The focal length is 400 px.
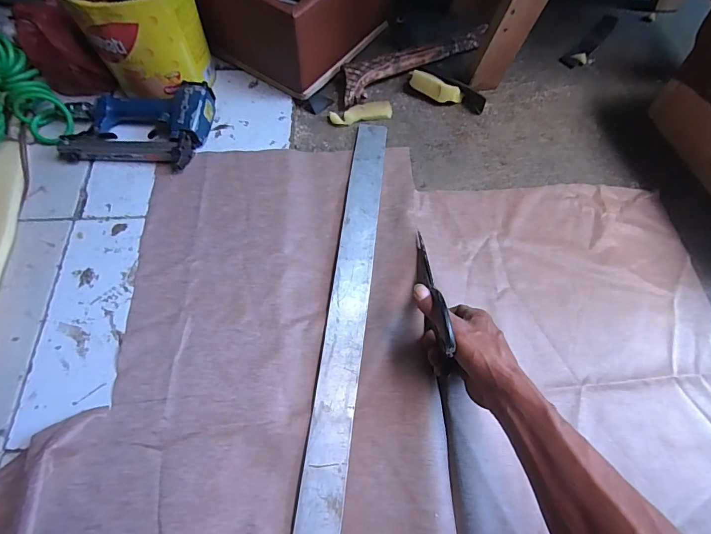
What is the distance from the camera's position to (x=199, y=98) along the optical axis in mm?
608

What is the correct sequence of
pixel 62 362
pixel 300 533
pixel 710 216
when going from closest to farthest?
pixel 300 533
pixel 62 362
pixel 710 216

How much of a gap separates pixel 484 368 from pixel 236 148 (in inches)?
19.21

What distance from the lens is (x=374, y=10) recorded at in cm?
68.8

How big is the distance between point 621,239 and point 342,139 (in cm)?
44.4

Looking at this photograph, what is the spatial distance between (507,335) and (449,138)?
1.087 ft

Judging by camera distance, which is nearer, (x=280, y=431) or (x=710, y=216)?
(x=280, y=431)

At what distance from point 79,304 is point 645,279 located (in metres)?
0.74

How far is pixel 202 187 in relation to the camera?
596 millimetres

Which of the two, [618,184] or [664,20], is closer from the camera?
[618,184]

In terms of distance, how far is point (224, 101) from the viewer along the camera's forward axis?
0.67 meters

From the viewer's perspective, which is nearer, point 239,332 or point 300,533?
point 300,533

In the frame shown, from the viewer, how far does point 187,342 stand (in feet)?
1.64

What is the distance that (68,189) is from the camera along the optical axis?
60.2cm

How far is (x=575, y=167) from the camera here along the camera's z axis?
60.5cm

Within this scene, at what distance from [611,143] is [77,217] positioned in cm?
80.7

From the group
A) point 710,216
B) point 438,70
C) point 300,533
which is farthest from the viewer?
point 438,70

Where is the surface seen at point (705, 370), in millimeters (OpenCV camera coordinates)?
(431, 127, 457)

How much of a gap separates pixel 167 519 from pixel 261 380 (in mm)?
162

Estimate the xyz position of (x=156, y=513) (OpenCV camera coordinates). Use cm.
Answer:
(-20.4, 25.5, 41.9)

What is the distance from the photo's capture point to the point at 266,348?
49.7 cm

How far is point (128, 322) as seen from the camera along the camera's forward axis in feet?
1.68

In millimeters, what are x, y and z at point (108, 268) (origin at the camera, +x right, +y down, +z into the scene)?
(-321, 3, 546)
